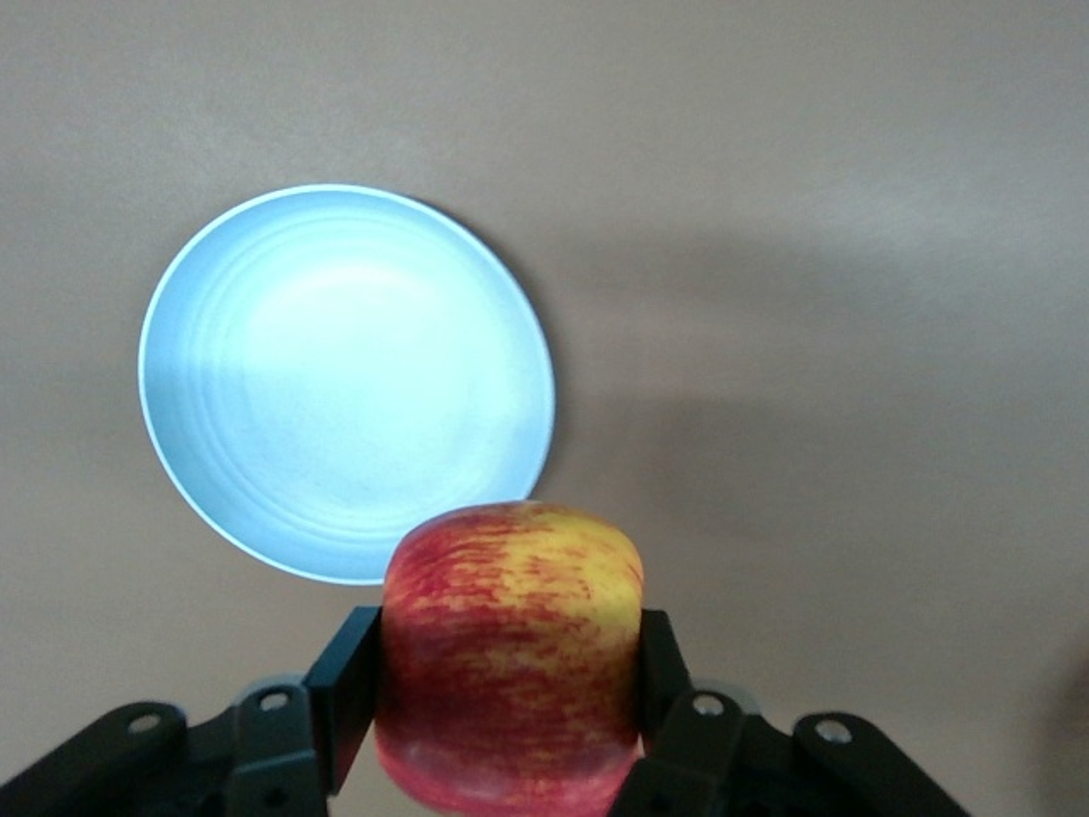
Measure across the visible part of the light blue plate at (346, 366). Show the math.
True size ≈ 19.9 cm
Edges: (170, 475), (510, 275)
Apparent size = sqrt((510 - 170)^2 + (475 - 275)^2) = 394 px
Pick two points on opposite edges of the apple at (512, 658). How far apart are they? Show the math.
True size ≈ 5.3 cm
Edges: (382, 654), (635, 662)
Apparent size = sqrt((635 - 382)^2 + (662 - 654)^2) = 253 px
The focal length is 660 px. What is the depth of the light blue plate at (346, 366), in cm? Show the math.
Depth = focal length * true size / apparent size = 660 * 19.9 / 394 = 33.3 cm
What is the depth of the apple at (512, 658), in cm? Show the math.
Depth = focal length * true size / apparent size = 660 * 5.3 / 253 = 13.8 cm
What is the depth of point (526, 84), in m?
0.306
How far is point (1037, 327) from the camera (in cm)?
34.1
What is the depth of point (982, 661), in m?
0.397
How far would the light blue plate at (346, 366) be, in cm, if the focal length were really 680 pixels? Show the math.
Depth = focal length * true size / apparent size = 680 * 19.9 / 394 = 34.3 cm
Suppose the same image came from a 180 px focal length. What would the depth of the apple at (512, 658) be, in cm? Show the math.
Depth = focal length * true size / apparent size = 180 * 5.3 / 253 = 3.8 cm
